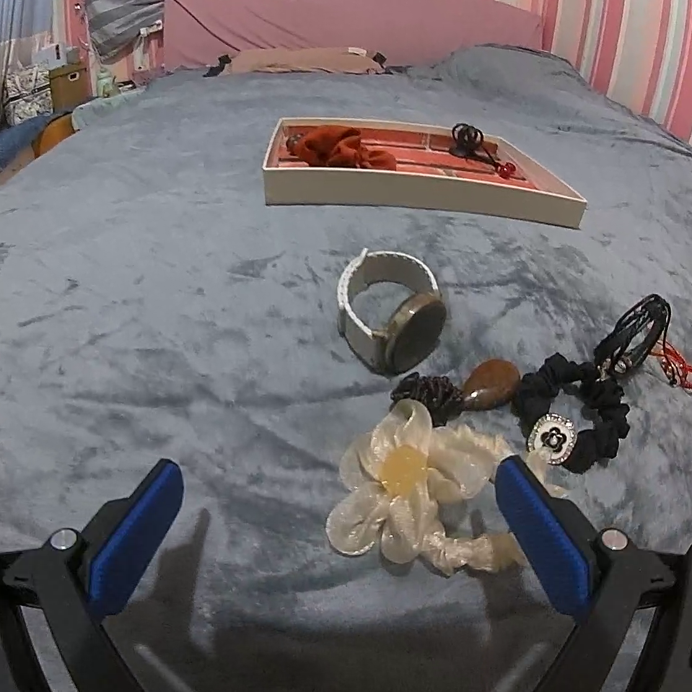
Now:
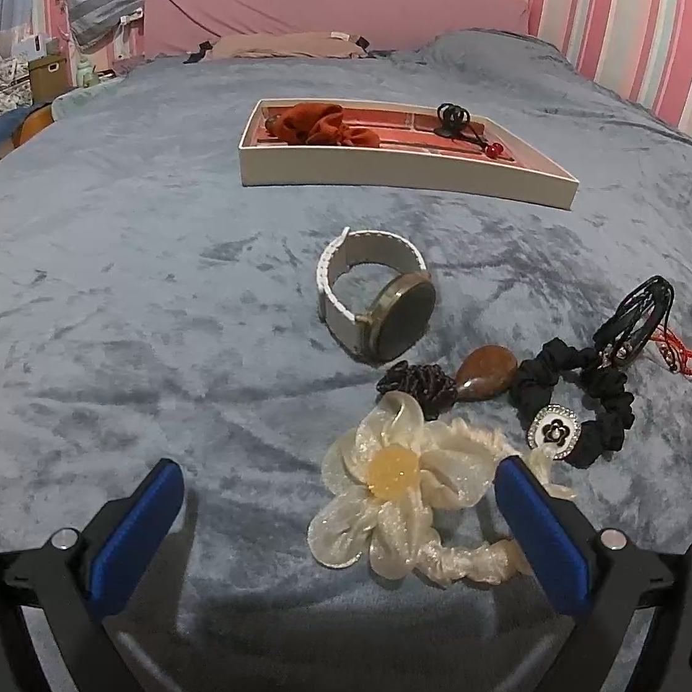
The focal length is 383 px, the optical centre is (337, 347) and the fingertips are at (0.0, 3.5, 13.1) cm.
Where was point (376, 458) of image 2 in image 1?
[388, 457]
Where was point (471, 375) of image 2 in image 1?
[477, 386]
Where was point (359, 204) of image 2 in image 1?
[377, 225]
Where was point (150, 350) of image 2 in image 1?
[182, 358]
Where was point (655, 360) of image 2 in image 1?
[654, 374]
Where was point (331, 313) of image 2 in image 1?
[350, 328]
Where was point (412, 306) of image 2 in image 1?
[425, 323]
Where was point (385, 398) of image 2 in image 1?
[397, 405]
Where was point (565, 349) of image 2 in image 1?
[565, 363]
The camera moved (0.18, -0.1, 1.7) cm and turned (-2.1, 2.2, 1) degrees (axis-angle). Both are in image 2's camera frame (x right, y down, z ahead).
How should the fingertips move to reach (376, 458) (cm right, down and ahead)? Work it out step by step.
Match in image 1: (388, 457)
Lens distortion: too large to triangulate
Depth by eye ≈ 11.9 cm
Right of the camera ≈ 1.2 cm
Down from the camera ≈ 3.6 cm
Offset = (right, down, depth) - fingertips = (1.2, 3.6, 11.9) - (0.0, 3.5, 13.1) = (1.2, 0.1, -1.2) cm
Is that point where the fingertips would close? yes
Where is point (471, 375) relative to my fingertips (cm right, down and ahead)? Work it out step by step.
Match in image 1: (477, 386)
Lens distortion: too large to triangulate
Depth by eye ≈ 16.5 cm
Right of the camera ≈ 6.0 cm
Down from the camera ≈ 1.3 cm
Offset = (right, down, depth) - fingertips = (6.0, 1.3, 16.5) - (0.0, 3.5, 13.1) = (6.0, -2.2, 3.4) cm
Is that point where the fingertips would close? no
